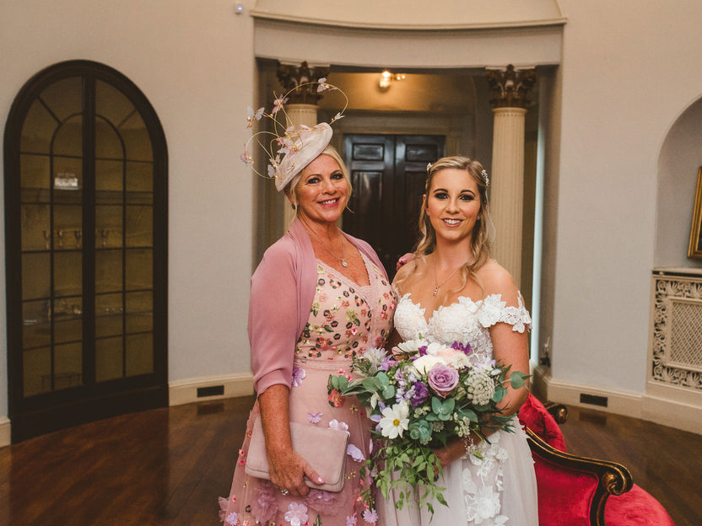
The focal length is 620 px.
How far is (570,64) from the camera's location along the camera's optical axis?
585 centimetres

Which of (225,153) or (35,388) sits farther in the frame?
(225,153)

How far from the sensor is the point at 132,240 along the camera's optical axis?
18.8 feet

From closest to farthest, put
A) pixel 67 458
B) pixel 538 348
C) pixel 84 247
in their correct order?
1. pixel 67 458
2. pixel 84 247
3. pixel 538 348

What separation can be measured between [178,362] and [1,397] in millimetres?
1600

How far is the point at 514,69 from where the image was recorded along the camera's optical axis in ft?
20.8

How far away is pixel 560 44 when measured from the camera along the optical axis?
606cm

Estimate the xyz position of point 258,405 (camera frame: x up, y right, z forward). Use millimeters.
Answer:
(-464, -298, 2008)

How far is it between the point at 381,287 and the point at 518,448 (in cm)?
74

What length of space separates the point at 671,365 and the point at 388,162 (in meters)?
4.65

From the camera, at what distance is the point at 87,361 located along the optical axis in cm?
543

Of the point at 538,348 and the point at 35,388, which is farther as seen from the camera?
the point at 538,348

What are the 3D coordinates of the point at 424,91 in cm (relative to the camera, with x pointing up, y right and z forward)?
(242, 104, 868)

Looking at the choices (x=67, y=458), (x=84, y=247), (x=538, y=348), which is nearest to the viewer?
(x=67, y=458)

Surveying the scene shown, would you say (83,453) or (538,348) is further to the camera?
(538,348)

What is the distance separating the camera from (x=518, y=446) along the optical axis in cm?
208

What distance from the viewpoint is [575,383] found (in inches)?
237

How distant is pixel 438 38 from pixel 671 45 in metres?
2.27

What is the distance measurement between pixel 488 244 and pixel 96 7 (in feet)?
14.8

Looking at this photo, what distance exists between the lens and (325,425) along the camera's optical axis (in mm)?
2041

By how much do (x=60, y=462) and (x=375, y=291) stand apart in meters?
3.38

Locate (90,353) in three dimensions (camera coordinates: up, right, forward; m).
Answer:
(-0.79, -2.25, 5.44)

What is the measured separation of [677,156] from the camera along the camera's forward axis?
5.74 meters
